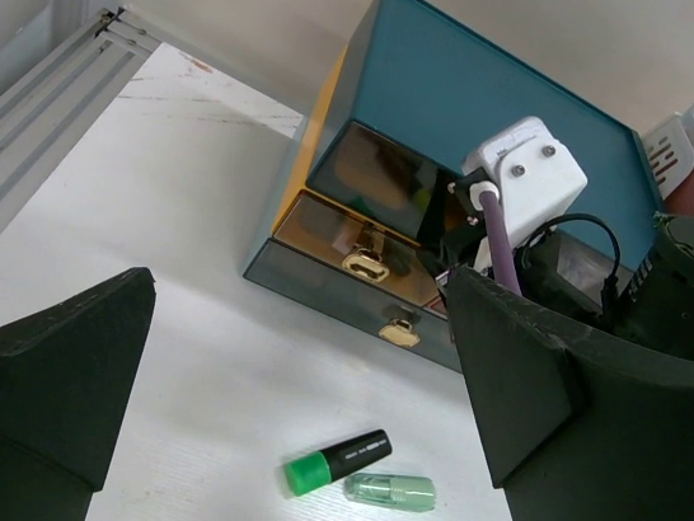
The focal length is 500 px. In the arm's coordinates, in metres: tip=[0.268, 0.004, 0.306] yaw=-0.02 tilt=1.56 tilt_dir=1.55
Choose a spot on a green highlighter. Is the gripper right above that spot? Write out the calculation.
Green highlighter: at (340, 463)
Where the gripper would land: (136, 475)
Gap right in the image ≈ 0.163 m
Gap up in the image ≈ 0.021 m
Image right, in the arm's axes = (cos(yaw), sin(yaw)) = (cos(-0.02), sin(-0.02)) = (1.000, -0.020)
Image up, in the arm's axes = (-sin(yaw), cos(yaw)) = (0.020, 1.000)
Move = gap right × image right + gap up × image up = 0.163 × (1.000, -0.020) + 0.021 × (0.020, 1.000) = (0.163, 0.018) m
New position = tip + move = (0.268, 0.004) + (0.163, 0.018) = (0.431, 0.022) m
Length of the move = √(0.163² + 0.018²) = 0.164 m
Lined up (within 0.02 m)? 0.164 ≥ 0.02, so no
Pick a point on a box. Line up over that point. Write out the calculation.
Box: at (478, 76)
Where the gripper would land: (136, 475)
Gap right in the image ≈ 0.198 m
Gap up in the image ≈ 0.300 m
Image right, in the arm's axes = (cos(yaw), sin(yaw)) = (cos(-0.02), sin(-0.02)) = (1.000, -0.020)
Image up, in the arm's axes = (-sin(yaw), cos(yaw)) = (0.020, 1.000)
Move = gap right × image right + gap up × image up = 0.198 × (1.000, -0.020) + 0.300 × (0.020, 1.000) = (0.204, 0.296) m
New position = tip + move = (0.268, 0.004) + (0.204, 0.296) = (0.472, 0.300) m
Length of the move = √(0.204² + 0.296²) = 0.359 m
Lined up to begin with (within 0.02 m)? 0.359 ≥ 0.02, so no
